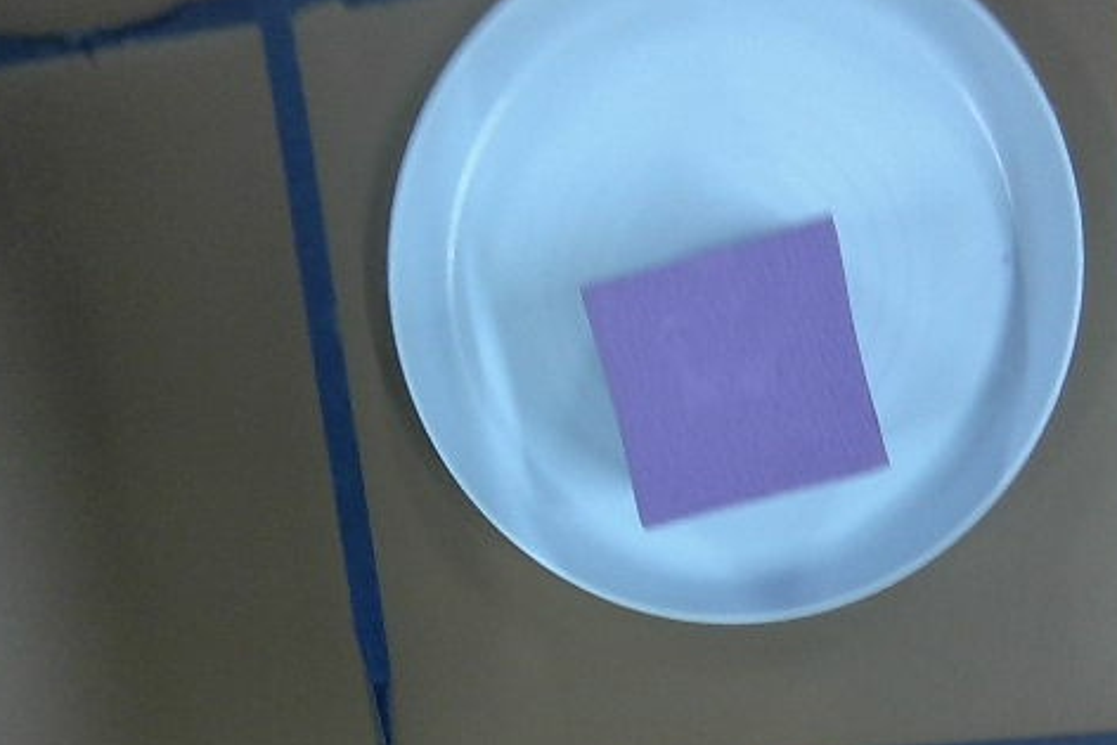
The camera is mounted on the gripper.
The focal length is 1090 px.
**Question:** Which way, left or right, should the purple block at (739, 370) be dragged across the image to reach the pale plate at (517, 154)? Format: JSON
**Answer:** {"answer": "left"}

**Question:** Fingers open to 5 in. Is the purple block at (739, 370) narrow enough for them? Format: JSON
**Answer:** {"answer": true}

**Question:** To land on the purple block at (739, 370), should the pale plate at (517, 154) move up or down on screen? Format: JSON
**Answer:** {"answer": "down"}

